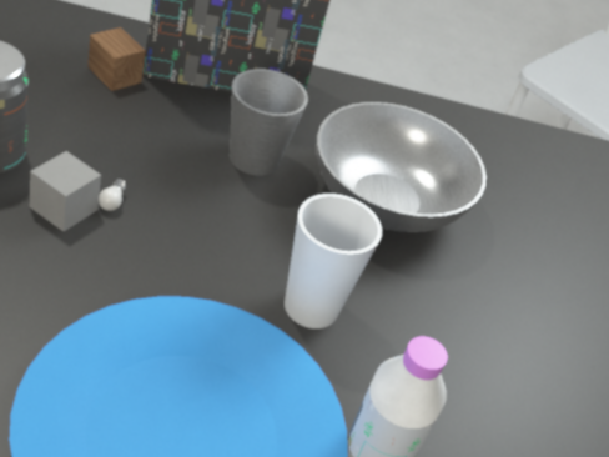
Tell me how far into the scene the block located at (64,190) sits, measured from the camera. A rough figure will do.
84 cm
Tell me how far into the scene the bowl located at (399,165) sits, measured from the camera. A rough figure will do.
104 cm
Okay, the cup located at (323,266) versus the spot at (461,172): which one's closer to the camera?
The cup located at (323,266)
